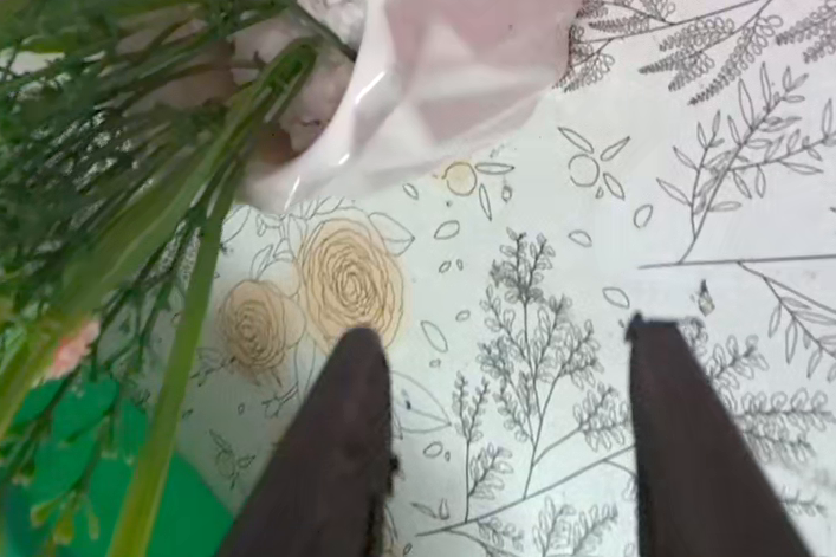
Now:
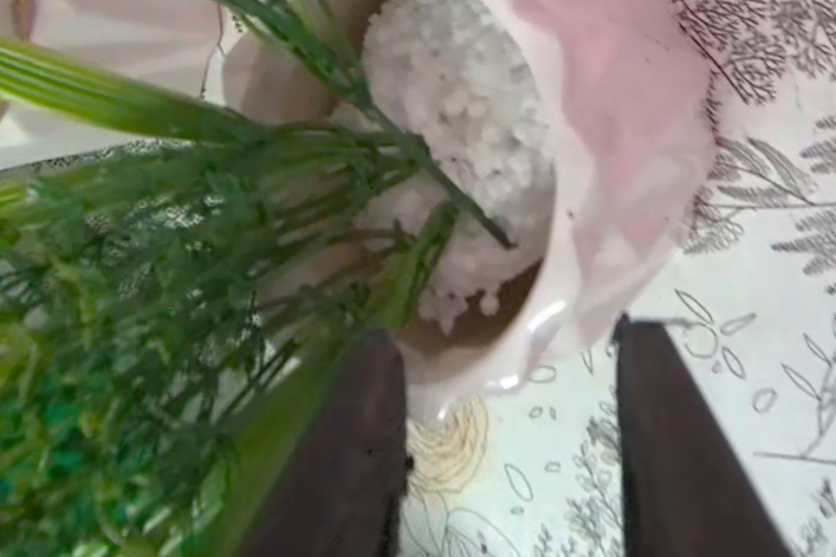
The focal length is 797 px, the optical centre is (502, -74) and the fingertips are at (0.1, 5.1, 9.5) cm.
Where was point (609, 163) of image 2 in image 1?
out of view
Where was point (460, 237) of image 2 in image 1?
[322, 67]
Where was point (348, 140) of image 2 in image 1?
out of view
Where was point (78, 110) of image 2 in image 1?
out of view
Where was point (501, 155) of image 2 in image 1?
out of view
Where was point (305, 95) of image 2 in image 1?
out of view
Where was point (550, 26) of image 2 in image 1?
out of view
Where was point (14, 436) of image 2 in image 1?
out of view
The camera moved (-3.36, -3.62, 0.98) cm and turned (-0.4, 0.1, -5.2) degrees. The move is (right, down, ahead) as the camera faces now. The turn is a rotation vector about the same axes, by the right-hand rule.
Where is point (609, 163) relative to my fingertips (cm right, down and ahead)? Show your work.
In image 1: out of view, so can't triangulate
Depth ≈ 13.8 cm
Right of the camera ≈ 1.8 cm
Down from the camera ≈ 3.8 cm
Offset = (right, down, depth) - fingertips = (1.8, 3.8, 13.8) - (0.1, 5.1, 9.5) = (1.7, -1.3, 4.3) cm
If I closed now, would that point be between the fingertips? no
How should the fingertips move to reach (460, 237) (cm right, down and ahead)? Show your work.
In image 1: (322, 67)
Lens distortion: small
Without the rotation = (322, 67) rotated by (0.4, -0.1, 5.2) degrees = (309, 44)
Parallax in y = 44 - 237 = -193 px
Pixels from centre = 44 - (-74) = 118 px
Depth = (focal length × move down - pixels from centre × move ahead) / parallax = (797 × (-3.62) - 118 × 0.98) / (-193) = (-2885.14 - 115.64) / (-193) = -3000.78 / (-193) = 15.5 cm
Right of the camera ≈ -0.8 cm
Down from the camera ≈ 5.7 cm
Offset = (right, down, depth) - fingertips = (-0.8, 5.7, 15.5) - (0.1, 5.1, 9.5) = (-0.9, 0.6, 6.0) cm
If I closed now, would that point be between the fingertips? no
